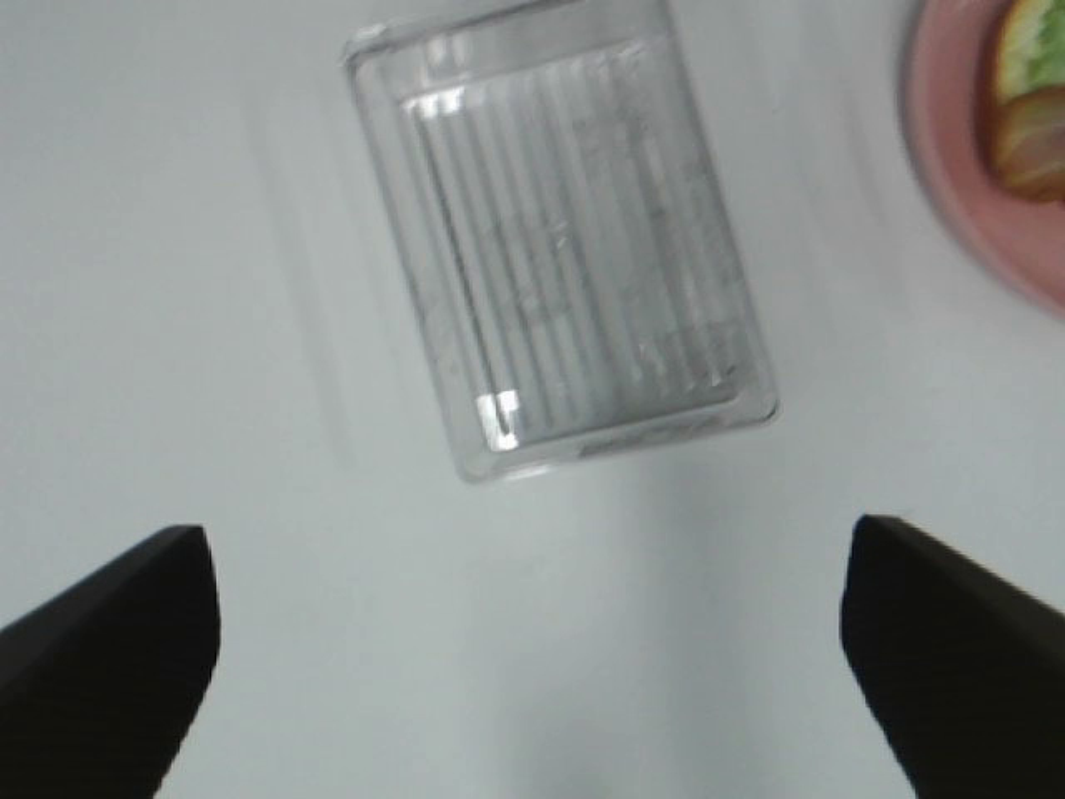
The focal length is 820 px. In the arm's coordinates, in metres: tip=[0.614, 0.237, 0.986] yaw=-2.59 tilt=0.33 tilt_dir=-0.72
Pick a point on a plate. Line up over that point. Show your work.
Plate: at (1015, 233)
Going straight down, the gripper lands at: (574, 407)
Gap right in the image ≈ 0.183 m
Gap up in the image ≈ 0.079 m
Image right, in the arm's axes = (cos(yaw), sin(yaw)) = (cos(-2.59), sin(-2.59)) = (-0.852, -0.524)
Image up, in the arm's axes = (-sin(yaw), cos(yaw)) = (0.524, -0.852)
Move = gap right × image right + gap up × image up = 0.183 × (-0.852, -0.524) + 0.079 × (0.524, -0.852) = (-0.115, -0.163) m
Target = tip + move = (0.614, 0.237) + (-0.115, -0.163) = (0.499, 0.074) m
Distance to move = √((-0.115)² + (-0.163)²) = 0.199 m
Lined up before the move (within 0.02 m)? 0.199 ≥ 0.02, so no
